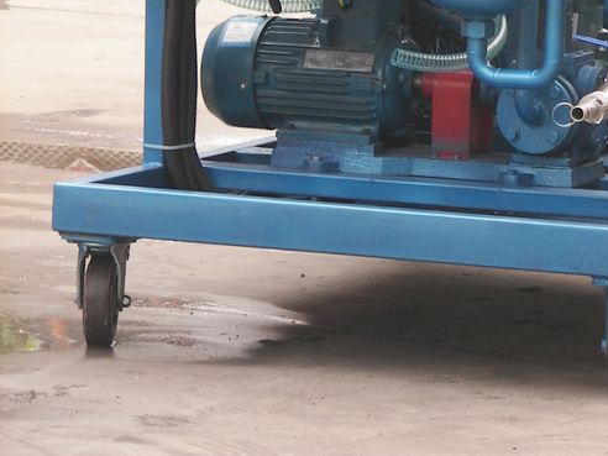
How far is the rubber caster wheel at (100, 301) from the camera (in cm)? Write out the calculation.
Edges: (100, 250), (100, 352)
Real size ~ 17.1 cm
Size in pixels = 352 - 250 = 102 px
Focal length ~ 6760 px
Depth = focal length * real size / size in pixels = 6760 * 17.1 / 102 = 1133.3 cm
